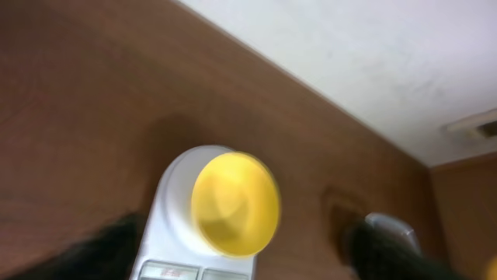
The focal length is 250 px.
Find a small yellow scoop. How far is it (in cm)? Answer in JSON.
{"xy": [235, 198], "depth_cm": 34.2}
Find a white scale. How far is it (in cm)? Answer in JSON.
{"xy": [173, 259], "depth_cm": 28.9}
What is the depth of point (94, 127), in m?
0.311
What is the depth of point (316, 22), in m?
0.460
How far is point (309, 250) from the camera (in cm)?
43.9
